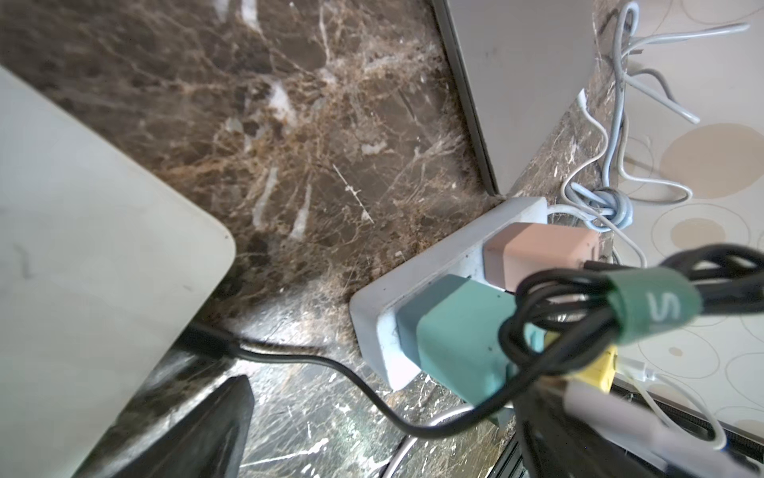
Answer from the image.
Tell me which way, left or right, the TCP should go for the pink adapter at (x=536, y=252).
right
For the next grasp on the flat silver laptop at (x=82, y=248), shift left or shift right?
left
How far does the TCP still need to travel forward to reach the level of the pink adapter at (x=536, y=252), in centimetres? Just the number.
5.8
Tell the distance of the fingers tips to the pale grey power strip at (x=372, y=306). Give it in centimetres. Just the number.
3.4
